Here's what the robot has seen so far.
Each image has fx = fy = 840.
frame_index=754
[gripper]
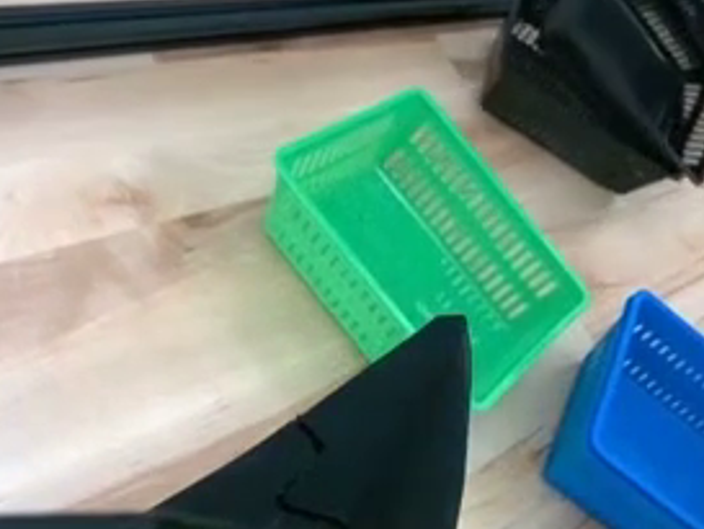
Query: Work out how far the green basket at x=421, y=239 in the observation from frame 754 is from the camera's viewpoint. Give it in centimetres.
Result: I'd estimate 48.4 centimeters.
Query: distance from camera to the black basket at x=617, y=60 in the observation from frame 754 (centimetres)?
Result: About 57.5 centimeters from the camera.
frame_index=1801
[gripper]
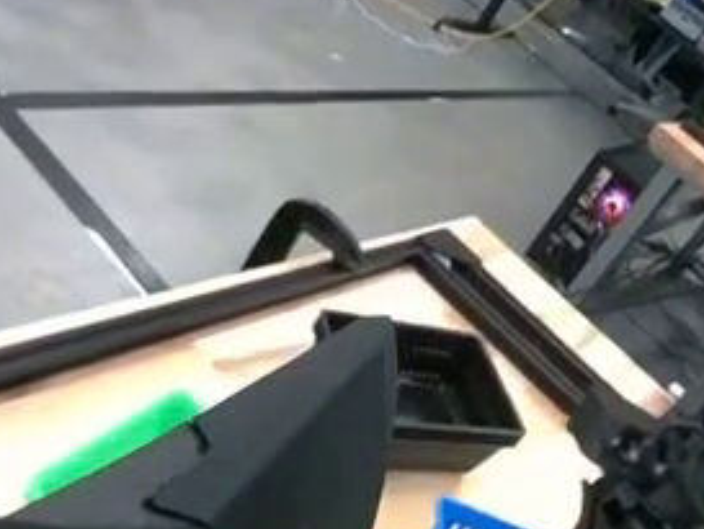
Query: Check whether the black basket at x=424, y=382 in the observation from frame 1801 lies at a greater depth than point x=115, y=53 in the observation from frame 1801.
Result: No
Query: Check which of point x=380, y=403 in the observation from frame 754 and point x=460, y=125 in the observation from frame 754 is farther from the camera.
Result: Point x=460, y=125 in the observation from frame 754 is farther.
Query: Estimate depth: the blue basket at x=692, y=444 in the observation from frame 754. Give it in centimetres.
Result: I'd say 49.2 centimeters.
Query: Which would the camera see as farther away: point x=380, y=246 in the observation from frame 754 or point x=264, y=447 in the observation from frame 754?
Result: Point x=380, y=246 in the observation from frame 754, by depth.
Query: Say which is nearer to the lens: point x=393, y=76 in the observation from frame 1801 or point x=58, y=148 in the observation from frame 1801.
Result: It's point x=58, y=148 in the observation from frame 1801.
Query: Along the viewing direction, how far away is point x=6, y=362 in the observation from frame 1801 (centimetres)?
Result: 57.0 centimeters.
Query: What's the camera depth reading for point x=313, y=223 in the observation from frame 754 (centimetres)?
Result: I'd say 40.1 centimeters.
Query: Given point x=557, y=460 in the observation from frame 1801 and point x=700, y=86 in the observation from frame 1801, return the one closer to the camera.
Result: Point x=557, y=460 in the observation from frame 1801 is nearer.
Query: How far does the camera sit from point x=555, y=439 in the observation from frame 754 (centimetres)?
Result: About 44.7 centimeters.
